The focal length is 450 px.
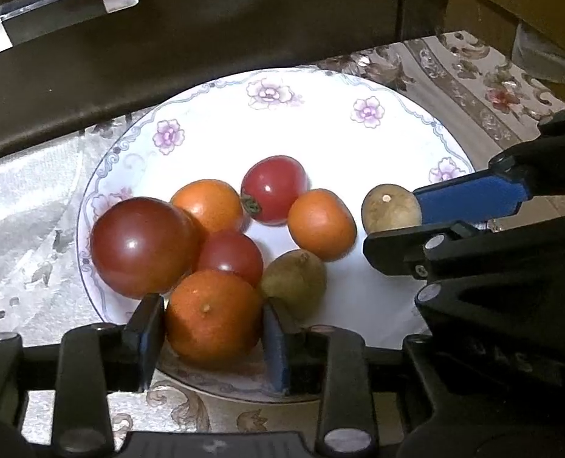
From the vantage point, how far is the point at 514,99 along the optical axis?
0.276 metres

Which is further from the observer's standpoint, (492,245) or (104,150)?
(104,150)

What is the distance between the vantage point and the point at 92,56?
0.230m

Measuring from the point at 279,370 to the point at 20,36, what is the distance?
0.201 m

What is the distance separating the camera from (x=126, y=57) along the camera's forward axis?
0.788 ft

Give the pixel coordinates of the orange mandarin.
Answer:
[213,314]

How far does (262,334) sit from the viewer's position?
0.155 m

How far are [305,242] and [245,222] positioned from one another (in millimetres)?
39

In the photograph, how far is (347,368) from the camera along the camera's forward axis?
9.1cm

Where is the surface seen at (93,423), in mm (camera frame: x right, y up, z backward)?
(-29, -31, -62)

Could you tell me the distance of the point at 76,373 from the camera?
8.1 centimetres

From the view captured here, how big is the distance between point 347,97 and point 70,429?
0.218m

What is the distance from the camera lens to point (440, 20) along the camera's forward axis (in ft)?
1.012

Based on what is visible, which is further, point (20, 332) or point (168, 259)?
point (20, 332)

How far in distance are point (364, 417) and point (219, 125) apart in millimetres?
201

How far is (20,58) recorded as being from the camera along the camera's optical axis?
210mm

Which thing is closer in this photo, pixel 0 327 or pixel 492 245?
pixel 492 245

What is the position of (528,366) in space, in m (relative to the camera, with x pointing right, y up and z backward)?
(0.047, -0.026, -0.073)
